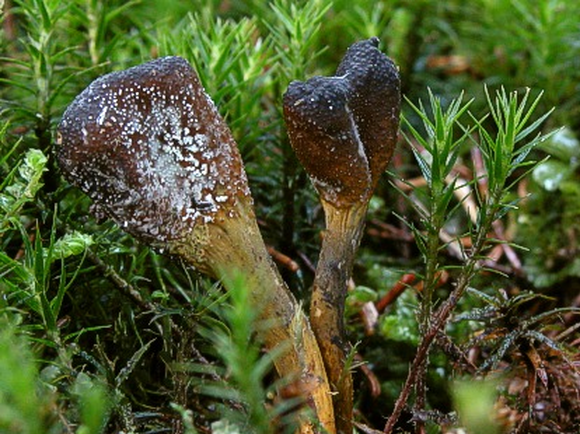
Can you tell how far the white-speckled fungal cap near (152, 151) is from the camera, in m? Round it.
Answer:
0.12 metres
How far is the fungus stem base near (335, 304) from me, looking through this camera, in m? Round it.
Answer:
0.14 metres
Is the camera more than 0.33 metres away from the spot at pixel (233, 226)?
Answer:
no
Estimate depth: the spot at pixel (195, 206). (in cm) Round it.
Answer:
13 centimetres
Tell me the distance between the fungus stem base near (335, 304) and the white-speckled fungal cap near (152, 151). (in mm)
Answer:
28 millimetres
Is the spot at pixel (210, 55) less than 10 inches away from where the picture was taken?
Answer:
yes
